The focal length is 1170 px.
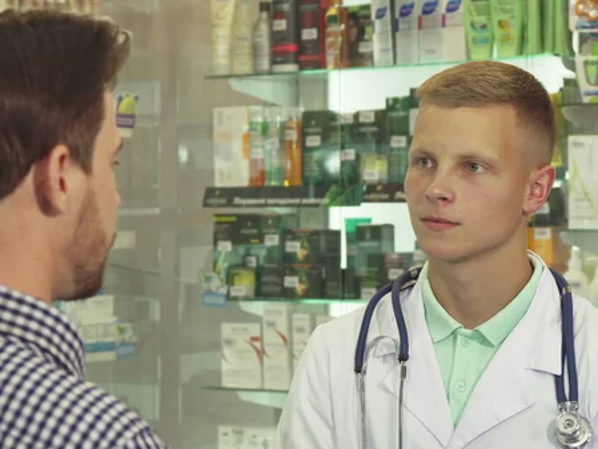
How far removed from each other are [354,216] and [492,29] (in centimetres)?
96

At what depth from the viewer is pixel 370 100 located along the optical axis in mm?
4955

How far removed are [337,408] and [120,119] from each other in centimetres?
275

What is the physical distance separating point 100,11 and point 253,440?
199 centimetres

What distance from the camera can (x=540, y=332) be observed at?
2.51 m

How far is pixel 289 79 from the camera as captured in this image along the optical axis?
510 cm

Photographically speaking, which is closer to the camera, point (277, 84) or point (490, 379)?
point (490, 379)

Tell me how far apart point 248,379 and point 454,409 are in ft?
8.80

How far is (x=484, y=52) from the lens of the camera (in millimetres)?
4645

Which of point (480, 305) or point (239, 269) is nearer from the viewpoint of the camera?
point (480, 305)

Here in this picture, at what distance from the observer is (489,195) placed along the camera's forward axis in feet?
8.39

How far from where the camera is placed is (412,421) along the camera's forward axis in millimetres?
2479

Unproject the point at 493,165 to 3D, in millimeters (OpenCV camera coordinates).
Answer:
(425, -128, 2570)

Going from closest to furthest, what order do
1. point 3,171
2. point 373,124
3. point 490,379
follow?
1. point 3,171
2. point 490,379
3. point 373,124

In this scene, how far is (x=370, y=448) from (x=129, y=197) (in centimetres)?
292

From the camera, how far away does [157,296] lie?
17.2 feet

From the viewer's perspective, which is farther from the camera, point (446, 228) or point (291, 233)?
point (291, 233)

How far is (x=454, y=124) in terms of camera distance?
258cm

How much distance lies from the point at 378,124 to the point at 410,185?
91.8 inches

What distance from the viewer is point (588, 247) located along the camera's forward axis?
4597 mm

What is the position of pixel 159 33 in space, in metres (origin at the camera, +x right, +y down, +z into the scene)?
(-0.63, -0.86, 5.26)

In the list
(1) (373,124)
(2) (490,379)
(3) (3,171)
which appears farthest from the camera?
(1) (373,124)

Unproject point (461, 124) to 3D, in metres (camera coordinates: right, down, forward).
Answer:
(0.36, -0.22, 2.58)
